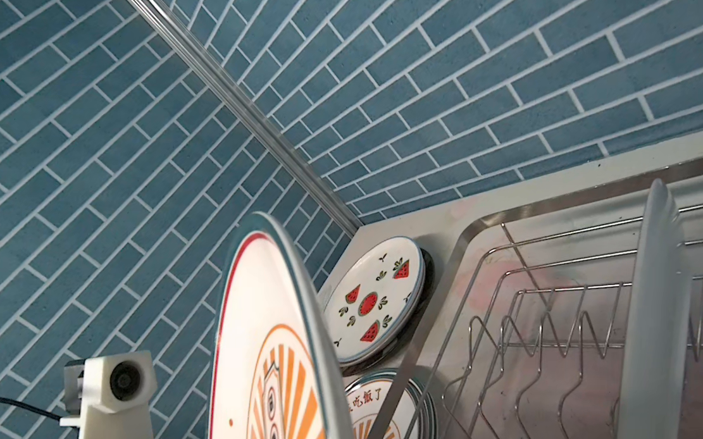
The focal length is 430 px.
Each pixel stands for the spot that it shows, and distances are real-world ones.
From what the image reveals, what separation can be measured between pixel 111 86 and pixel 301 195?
407 mm

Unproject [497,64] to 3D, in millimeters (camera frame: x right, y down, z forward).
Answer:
(189, -184, 571)

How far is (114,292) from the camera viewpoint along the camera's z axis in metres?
0.730

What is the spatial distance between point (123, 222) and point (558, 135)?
71.3 cm

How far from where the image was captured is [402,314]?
21.39 inches

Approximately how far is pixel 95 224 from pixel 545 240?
2.310 feet

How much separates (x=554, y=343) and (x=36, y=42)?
87.8 centimetres

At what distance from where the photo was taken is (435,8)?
564 mm

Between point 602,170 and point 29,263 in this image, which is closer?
point 602,170

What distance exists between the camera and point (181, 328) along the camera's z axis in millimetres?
780

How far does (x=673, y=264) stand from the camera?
0.203 meters

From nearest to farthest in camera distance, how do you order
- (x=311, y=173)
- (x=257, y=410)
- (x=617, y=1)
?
(x=257, y=410) < (x=617, y=1) < (x=311, y=173)

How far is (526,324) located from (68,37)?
84.1cm

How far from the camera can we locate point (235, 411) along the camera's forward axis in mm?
204

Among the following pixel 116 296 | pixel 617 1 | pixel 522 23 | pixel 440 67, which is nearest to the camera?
pixel 617 1

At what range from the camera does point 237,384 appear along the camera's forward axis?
7.97 inches

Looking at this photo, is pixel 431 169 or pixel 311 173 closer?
pixel 431 169

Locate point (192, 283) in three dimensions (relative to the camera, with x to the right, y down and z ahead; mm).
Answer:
(-301, 117, 806)

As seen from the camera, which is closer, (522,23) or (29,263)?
(522,23)

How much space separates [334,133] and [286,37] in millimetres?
180

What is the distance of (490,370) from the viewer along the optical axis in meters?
0.422

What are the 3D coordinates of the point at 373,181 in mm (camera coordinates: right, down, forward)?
(45, -68, 884)

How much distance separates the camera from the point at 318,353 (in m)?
0.082
